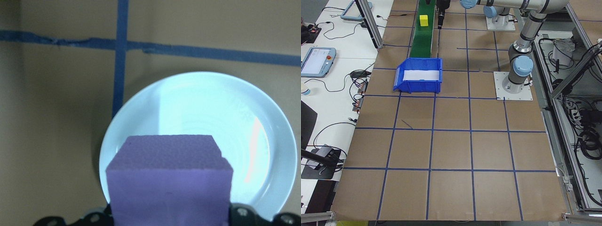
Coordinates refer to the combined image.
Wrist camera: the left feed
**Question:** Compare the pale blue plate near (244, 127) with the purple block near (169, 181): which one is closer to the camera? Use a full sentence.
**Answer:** Weighing the pale blue plate near (244, 127) against the purple block near (169, 181) for camera distance, the nearer is the purple block.

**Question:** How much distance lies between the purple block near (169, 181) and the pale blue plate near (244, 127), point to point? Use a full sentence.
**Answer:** In the real scene, the purple block near (169, 181) and the pale blue plate near (244, 127) are separated by 13.3 cm, point to point.

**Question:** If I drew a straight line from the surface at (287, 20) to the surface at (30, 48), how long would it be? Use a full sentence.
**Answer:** The 3D distance between the surface at (287, 20) and the surface at (30, 48) comes to 24.2 cm.

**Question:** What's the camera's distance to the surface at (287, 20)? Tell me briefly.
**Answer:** The depth of the surface at (287, 20) is 20.0 cm.

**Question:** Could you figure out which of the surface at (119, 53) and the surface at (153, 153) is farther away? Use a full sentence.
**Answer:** Of the surface at (119, 53) and the surface at (153, 153), the more distant from the viewpoint is the surface at (119, 53).

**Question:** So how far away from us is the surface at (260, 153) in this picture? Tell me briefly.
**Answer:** The depth of the surface at (260, 153) is 22.1 cm.

